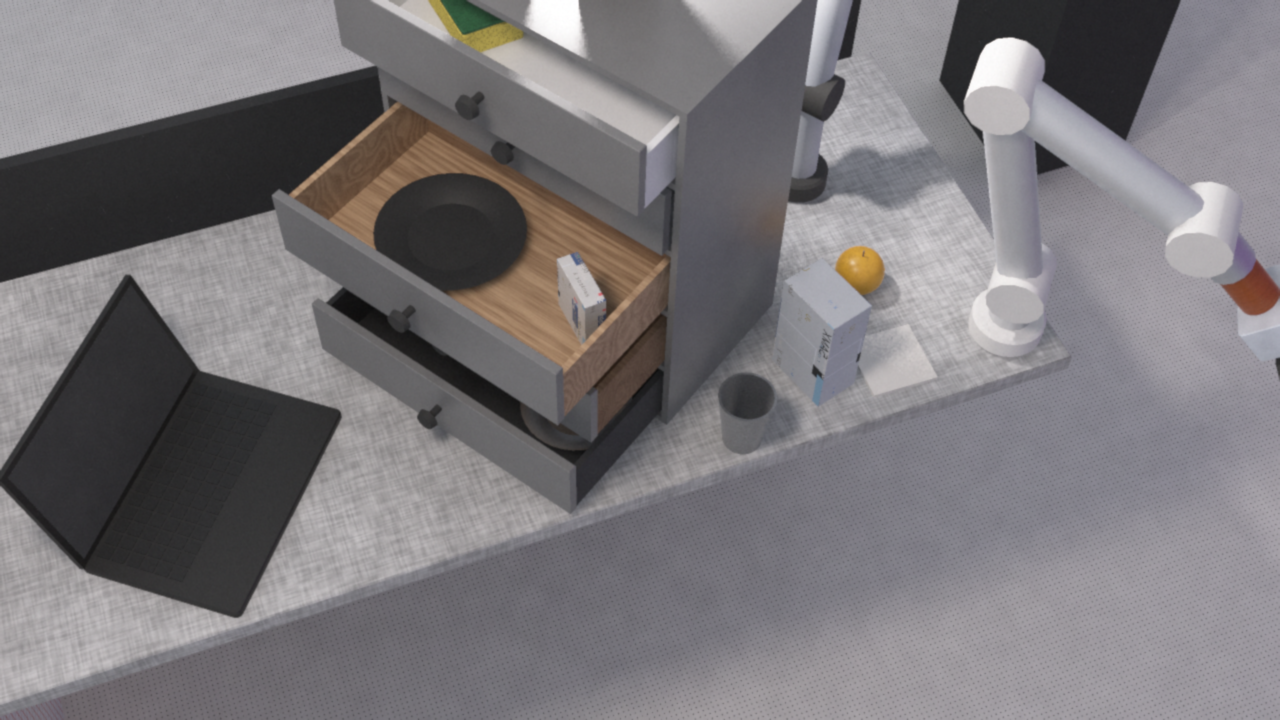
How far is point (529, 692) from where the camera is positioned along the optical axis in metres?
2.778

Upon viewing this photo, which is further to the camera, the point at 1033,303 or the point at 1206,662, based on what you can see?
the point at 1206,662

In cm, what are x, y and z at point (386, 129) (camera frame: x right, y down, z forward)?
(-30.5, -27.7, 191.1)

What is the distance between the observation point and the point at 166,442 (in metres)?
1.981

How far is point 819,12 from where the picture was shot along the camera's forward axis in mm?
2011

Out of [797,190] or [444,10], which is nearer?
[444,10]

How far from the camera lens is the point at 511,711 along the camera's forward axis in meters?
2.757

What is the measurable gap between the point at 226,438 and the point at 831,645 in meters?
1.283

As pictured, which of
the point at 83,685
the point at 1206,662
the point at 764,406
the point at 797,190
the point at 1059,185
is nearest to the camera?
the point at 83,685

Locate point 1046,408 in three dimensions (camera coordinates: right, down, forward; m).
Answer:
(0.806, 0.096, 3.150)

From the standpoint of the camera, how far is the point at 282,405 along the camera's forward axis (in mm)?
2016

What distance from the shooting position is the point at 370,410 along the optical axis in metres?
2.029

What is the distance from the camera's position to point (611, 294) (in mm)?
1851

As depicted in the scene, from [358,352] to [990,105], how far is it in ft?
2.717

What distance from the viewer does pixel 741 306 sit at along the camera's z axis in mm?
2033

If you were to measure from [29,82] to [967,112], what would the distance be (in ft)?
8.350

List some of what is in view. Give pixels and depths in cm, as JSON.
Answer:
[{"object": "cup", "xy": [745, 405], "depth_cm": 200.5}, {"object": "tile", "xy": [894, 361], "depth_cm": 208.5}]

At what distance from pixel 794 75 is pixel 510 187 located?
39.1 cm
